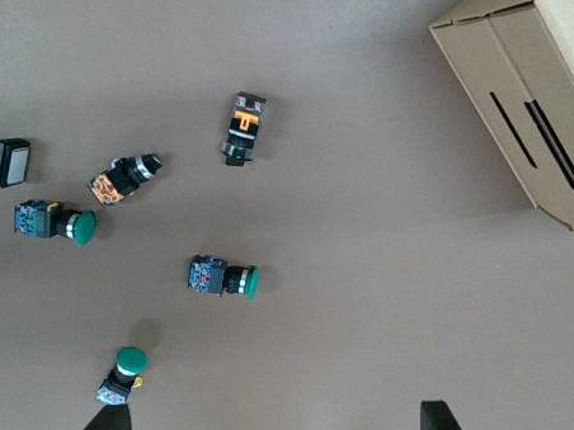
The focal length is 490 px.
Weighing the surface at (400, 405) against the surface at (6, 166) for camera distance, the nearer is the surface at (6, 166).
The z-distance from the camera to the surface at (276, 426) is 26.0 inches.
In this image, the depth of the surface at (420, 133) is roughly 21.1 inches.
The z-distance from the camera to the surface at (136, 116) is 21.3 inches.
